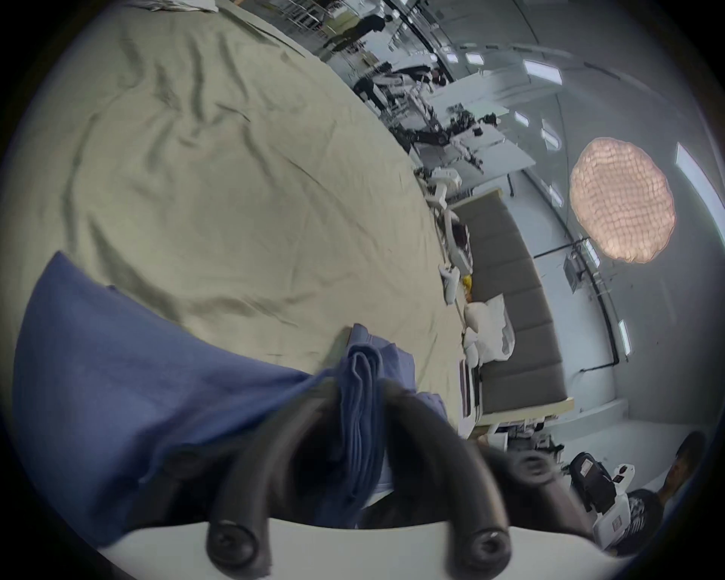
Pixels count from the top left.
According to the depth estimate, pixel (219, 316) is 11.5 cm from the camera.
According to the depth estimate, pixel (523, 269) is 78.2 cm from the camera.
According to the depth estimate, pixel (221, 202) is 13.2 cm from the camera.
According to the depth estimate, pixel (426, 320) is 39.0 cm from the camera.
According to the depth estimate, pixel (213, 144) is 12.9 cm from the camera.
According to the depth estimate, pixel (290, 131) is 22.3 cm from the camera.
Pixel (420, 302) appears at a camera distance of 39.1 cm.
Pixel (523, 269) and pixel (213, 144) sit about 107.6 cm from each other.
